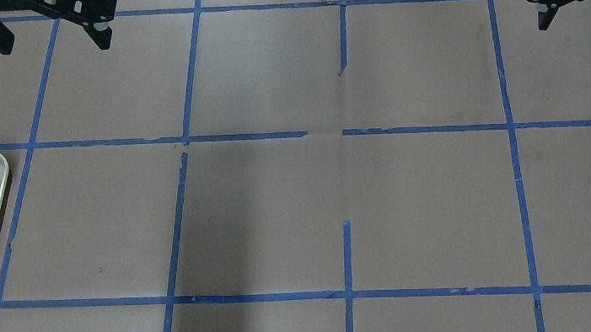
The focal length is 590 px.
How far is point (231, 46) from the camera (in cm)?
95.6
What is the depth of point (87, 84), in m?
0.944
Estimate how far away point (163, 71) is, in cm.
94.7
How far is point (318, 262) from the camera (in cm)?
80.5
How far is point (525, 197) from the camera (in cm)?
83.0
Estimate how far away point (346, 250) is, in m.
0.807
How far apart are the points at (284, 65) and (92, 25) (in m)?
0.466
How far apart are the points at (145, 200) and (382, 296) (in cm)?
36.8
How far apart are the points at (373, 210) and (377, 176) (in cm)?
5.1
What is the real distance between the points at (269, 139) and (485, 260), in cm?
35.4
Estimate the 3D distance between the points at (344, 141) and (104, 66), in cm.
41.5
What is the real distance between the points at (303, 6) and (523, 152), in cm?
42.6
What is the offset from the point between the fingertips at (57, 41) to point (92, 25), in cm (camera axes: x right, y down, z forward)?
4.6, -0.7, -3.6
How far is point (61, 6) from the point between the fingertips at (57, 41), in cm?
7.8
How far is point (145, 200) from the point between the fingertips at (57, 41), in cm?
37.5
